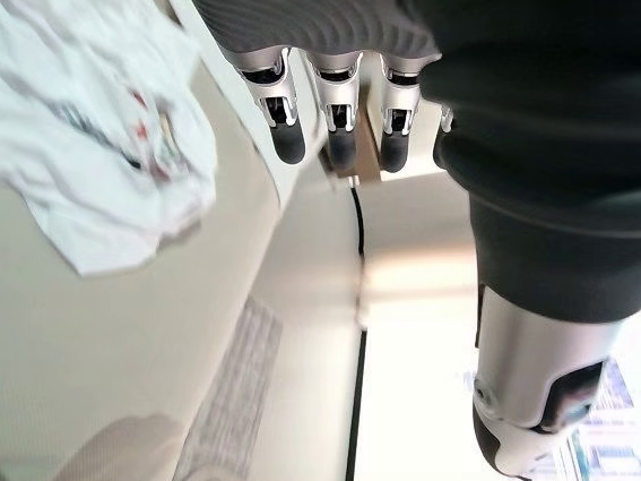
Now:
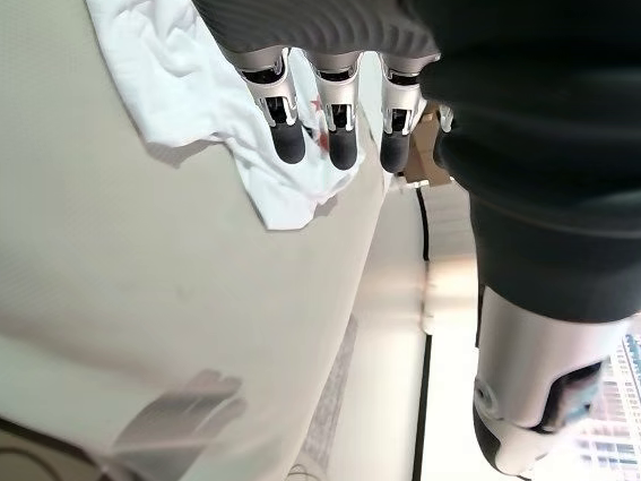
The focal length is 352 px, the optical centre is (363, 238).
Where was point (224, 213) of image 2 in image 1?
[17, 262]
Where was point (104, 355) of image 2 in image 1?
out of view
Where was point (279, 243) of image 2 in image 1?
[112, 284]
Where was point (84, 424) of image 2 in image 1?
out of view
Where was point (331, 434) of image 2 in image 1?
[252, 443]
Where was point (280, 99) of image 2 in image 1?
on the gripper
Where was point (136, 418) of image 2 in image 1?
out of view
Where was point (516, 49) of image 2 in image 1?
on the gripper
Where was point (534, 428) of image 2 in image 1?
on the gripper
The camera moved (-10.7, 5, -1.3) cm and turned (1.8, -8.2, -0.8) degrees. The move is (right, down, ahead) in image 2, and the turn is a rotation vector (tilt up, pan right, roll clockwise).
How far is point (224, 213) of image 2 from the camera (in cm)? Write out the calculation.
In image 1: (17, 262)
Lens distortion: small
With the camera's turn undone = (17, 262) rotated by (-1.8, 8.2, 0.8) degrees = (103, 266)
Disparity in x = 103 - 224 = -121 px
Pixels from centre = 103 - 363 = -260 px
Depth = (focal length * move right - pixels from centre * move ahead) / disparity = (352 * (-10.7) - (-260) * (-1.3)) / (-121) = (-3766.4 - 338) / (-121) = -4104.4 / (-121) = 33.9 cm
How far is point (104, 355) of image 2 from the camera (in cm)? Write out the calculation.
In image 1: out of view, so can't triangulate
Depth ~ 29.4 cm
